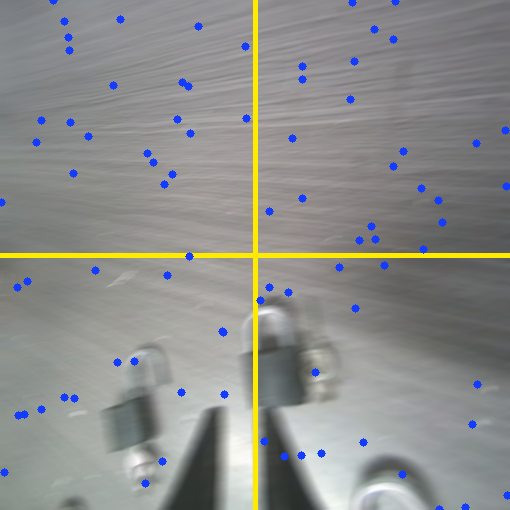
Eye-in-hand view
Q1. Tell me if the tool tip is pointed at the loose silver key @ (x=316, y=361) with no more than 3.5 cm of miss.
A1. No.

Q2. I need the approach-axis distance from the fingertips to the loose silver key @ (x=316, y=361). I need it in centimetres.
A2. 5.4 cm.

